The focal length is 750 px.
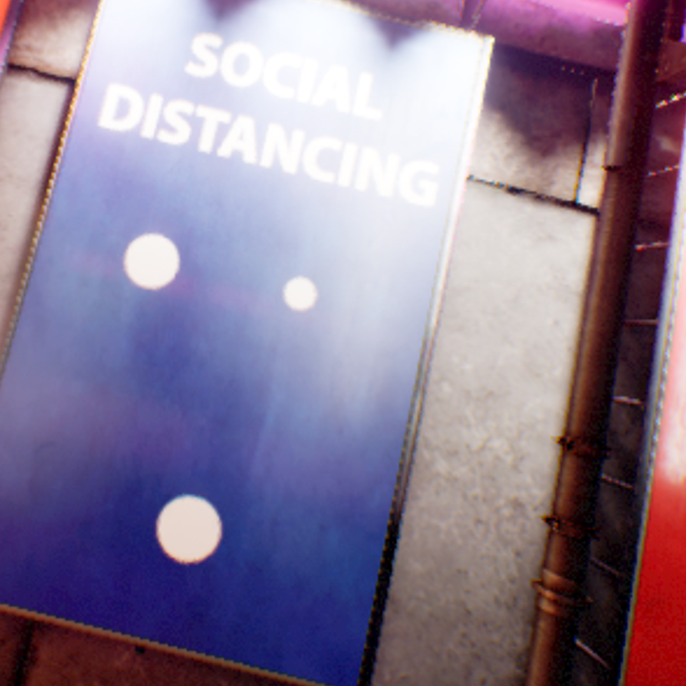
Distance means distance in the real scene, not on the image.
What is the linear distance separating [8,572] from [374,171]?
3.48 meters

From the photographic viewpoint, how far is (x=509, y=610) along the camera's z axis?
20.1 ft

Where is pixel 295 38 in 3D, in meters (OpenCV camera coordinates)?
(-0.32, -2.10, 4.93)

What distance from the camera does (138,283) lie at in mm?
4746

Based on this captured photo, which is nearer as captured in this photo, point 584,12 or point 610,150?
point 610,150

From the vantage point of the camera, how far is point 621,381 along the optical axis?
629 cm

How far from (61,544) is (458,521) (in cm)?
284

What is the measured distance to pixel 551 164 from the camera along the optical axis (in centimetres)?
607

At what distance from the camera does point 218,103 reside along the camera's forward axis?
482 centimetres

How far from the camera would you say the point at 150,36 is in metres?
4.69

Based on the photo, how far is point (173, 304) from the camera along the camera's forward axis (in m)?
4.81

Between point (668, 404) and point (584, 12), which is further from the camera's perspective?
point (584, 12)

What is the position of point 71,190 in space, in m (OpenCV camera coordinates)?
(-1.79, -0.99, 4.61)

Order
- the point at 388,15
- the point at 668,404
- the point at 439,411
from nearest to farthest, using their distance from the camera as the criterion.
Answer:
1. the point at 388,15
2. the point at 668,404
3. the point at 439,411

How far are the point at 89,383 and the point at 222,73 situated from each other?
7.40 ft

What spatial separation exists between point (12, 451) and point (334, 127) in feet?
9.82

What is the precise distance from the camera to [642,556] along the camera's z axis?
18.3ft

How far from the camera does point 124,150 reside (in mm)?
4684

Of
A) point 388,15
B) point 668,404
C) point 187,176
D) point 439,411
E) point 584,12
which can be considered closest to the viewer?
point 187,176

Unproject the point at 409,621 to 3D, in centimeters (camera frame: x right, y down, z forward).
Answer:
(39, 190, 595)

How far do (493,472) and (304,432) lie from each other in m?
1.70

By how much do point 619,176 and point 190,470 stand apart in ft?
10.3

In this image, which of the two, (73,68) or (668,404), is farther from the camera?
(668,404)
